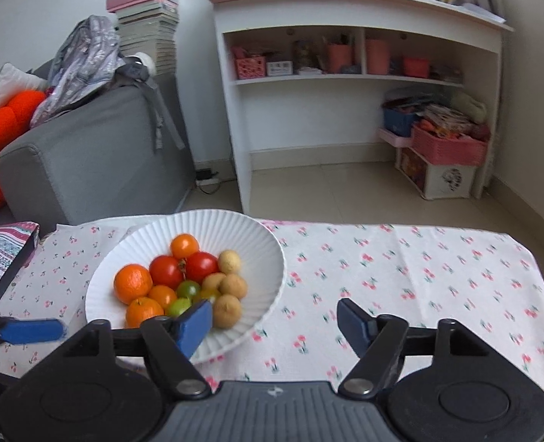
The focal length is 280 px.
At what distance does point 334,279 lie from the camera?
0.293m

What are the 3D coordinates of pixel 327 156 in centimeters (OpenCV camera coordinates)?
(26.4, -30.9, 131.1)

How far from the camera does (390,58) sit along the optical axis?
96.6cm

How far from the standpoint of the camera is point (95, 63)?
0.515 metres

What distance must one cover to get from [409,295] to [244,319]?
16.9cm

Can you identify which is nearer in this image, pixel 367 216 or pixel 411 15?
pixel 411 15

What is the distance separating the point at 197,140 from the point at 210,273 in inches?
41.46

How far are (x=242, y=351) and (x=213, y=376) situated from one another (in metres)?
0.036

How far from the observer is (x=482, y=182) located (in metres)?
0.917

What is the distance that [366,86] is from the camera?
1.122 metres

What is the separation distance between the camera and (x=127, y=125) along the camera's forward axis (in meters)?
0.644

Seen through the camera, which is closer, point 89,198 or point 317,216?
point 89,198

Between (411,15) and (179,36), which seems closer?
(411,15)

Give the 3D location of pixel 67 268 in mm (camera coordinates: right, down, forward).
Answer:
(-316, 67, 351)

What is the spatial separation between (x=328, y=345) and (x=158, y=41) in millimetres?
1014

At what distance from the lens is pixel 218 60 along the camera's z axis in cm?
101.5

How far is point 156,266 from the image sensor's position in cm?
27.3

